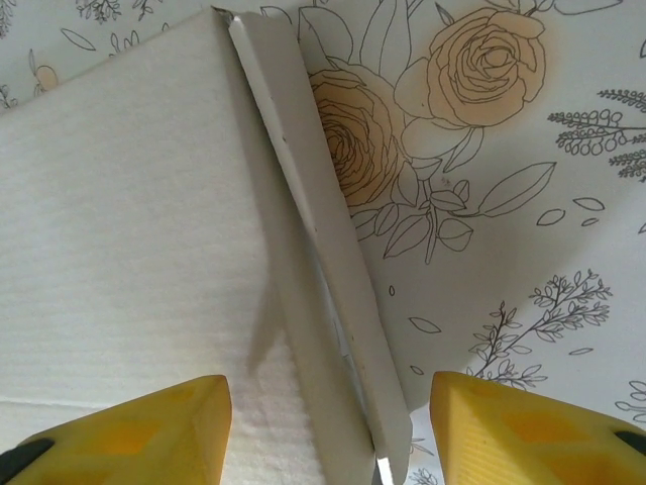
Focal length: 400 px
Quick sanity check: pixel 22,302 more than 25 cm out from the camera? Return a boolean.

False

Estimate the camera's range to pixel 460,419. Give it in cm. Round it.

Roughly 7 cm

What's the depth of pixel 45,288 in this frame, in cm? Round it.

Roughly 13 cm

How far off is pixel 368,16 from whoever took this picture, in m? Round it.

Roughly 0.10 m

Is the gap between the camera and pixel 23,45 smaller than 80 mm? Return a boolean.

False

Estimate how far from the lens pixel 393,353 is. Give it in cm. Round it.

Roughly 13 cm

